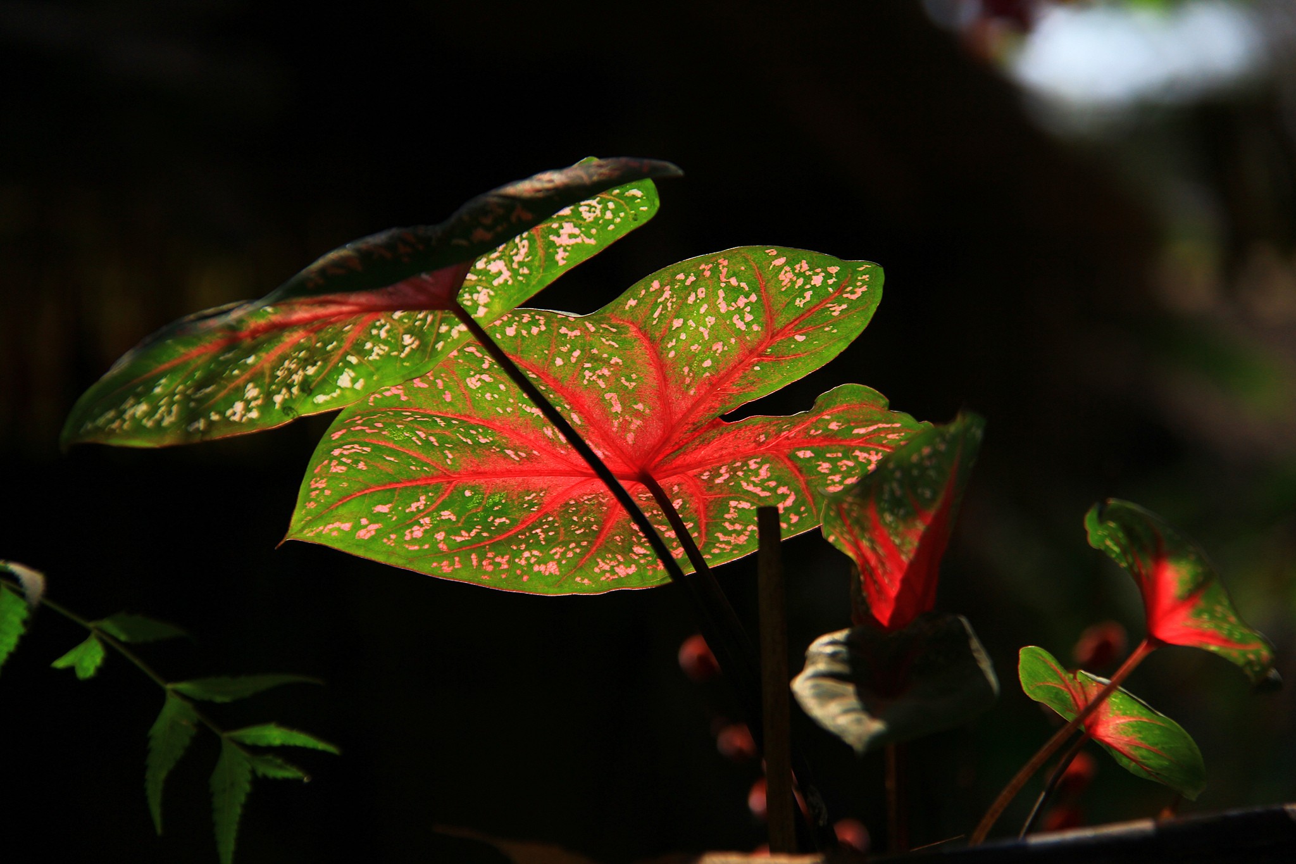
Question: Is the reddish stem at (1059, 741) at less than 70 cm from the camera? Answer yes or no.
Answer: yes

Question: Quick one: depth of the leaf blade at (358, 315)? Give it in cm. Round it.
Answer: Its depth is about 31 cm.

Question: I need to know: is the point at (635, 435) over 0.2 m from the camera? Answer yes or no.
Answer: yes

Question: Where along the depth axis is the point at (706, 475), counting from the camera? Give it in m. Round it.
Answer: I'd estimate 0.39 m.

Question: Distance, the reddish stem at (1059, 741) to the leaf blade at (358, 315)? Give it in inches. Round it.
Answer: I get 10 in.

